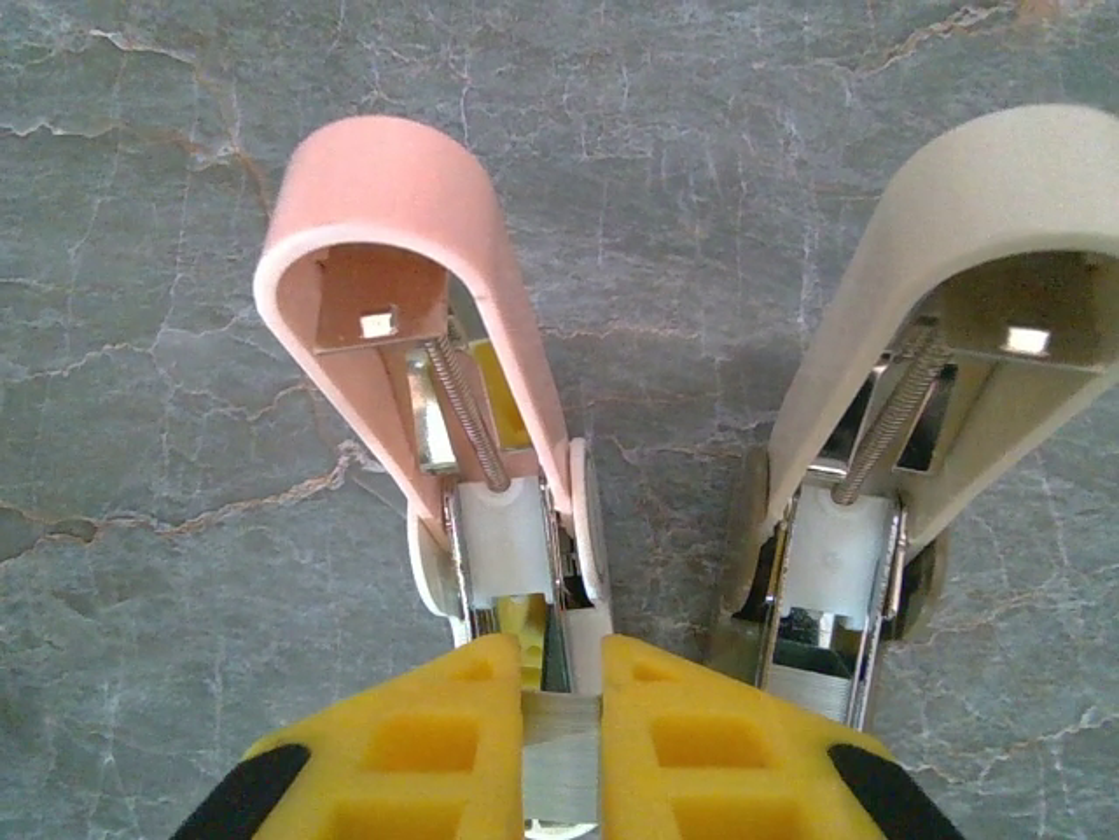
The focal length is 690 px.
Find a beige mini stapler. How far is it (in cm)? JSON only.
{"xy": [969, 331], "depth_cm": 5.7}
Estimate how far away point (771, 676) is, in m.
0.101
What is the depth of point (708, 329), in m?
0.123
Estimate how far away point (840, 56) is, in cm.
12.2
